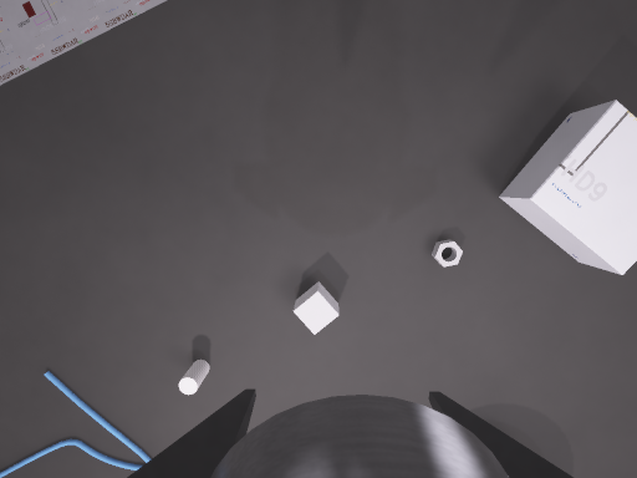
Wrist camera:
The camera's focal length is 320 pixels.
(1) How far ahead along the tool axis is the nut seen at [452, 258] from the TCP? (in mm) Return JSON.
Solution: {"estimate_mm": 129}
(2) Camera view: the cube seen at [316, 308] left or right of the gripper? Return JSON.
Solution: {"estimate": "left"}
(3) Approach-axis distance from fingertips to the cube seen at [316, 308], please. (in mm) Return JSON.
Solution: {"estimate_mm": 111}
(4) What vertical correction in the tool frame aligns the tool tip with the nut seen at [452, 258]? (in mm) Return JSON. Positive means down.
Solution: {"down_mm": -33}
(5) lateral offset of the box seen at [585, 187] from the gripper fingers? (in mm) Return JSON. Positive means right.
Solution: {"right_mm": 169}
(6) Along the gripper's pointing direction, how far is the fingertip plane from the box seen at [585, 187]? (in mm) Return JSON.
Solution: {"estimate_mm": 92}
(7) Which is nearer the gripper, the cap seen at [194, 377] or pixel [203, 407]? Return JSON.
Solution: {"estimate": "cap seen at [194, 377]"}
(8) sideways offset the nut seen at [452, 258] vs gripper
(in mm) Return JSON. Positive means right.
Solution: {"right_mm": 98}
